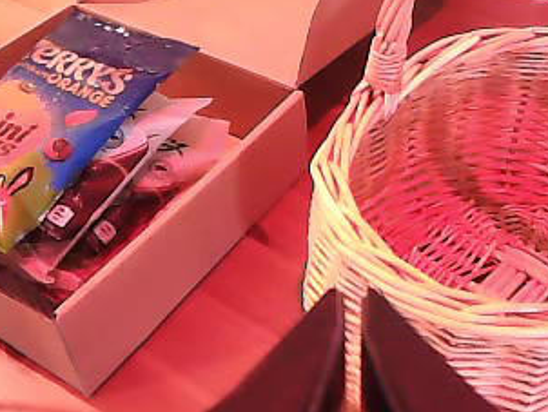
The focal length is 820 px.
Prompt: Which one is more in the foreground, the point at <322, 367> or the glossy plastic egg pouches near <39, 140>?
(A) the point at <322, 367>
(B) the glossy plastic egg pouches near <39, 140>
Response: A

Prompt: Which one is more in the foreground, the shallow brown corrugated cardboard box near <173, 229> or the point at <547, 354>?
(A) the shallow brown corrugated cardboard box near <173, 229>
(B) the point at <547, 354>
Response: B

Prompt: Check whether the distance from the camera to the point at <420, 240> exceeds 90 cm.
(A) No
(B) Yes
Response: A

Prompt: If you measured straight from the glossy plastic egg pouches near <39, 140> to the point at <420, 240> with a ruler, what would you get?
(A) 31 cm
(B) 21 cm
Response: B

